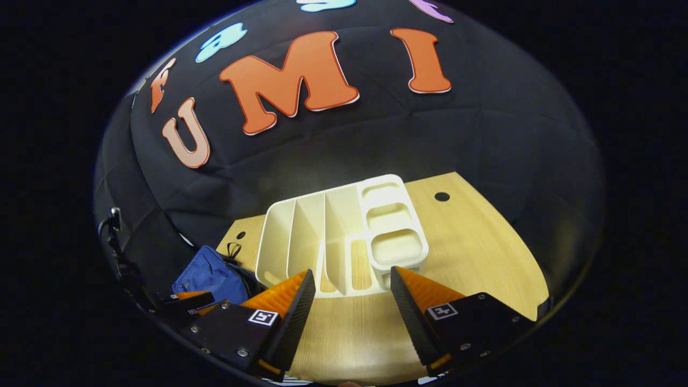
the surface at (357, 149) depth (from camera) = 491 mm.
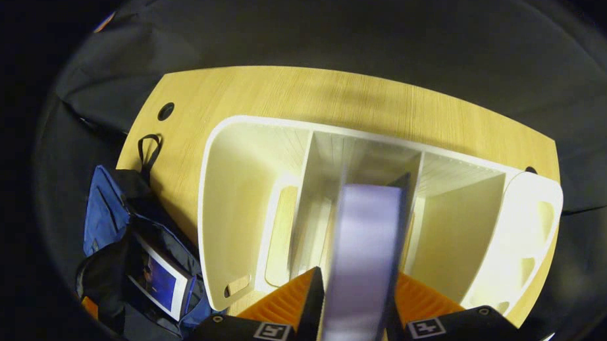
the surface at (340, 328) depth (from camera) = 94 mm.
